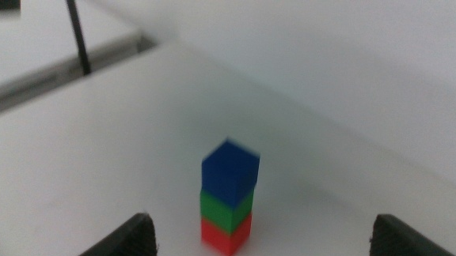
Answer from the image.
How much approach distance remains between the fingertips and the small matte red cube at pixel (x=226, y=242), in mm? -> 295 mm ahead.
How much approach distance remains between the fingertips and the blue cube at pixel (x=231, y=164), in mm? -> 278 mm ahead.
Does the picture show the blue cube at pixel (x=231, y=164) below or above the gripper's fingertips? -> In the picture, the blue cube at pixel (x=231, y=164) is above the gripper's fingertips.
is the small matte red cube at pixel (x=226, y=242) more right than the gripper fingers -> no
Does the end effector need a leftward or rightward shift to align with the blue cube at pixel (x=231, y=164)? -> I'm going with left.
